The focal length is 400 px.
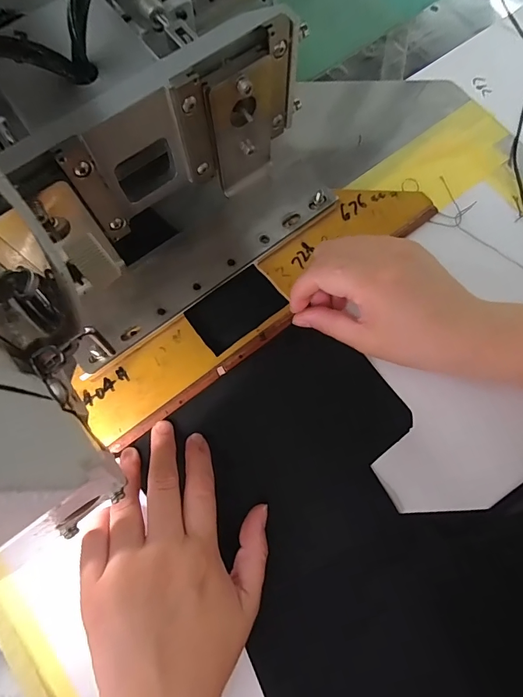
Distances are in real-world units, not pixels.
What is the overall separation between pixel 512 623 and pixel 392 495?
0.10 meters

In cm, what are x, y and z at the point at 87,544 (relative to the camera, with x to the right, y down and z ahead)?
(-9.1, 10.2, 20.9)

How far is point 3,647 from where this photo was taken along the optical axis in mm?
236

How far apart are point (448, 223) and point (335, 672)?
31.8cm

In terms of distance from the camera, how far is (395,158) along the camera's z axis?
1.048 feet

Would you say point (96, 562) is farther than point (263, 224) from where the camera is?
No

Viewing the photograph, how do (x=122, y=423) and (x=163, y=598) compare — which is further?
(x=122, y=423)

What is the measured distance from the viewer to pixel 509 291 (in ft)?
0.99

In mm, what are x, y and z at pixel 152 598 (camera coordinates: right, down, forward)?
(-53, 121, 194)

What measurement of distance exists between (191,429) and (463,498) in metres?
0.18

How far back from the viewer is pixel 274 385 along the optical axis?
28.9 centimetres

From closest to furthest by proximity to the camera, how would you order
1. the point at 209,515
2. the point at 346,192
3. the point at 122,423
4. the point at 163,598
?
the point at 163,598 → the point at 209,515 → the point at 122,423 → the point at 346,192

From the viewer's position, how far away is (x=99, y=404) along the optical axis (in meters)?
0.27

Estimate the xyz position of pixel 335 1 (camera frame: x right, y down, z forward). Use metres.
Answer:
(0.069, -0.324, 0.374)

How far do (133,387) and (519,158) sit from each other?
0.35m

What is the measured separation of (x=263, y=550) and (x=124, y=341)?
161 mm

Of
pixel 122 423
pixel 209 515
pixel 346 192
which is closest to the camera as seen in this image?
pixel 209 515

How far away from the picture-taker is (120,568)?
19.7 centimetres

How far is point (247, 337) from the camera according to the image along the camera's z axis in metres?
0.28

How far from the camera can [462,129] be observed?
1.088ft

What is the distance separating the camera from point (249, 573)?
0.23 meters

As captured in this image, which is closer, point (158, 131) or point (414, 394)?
point (158, 131)

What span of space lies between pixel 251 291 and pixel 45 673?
277 mm
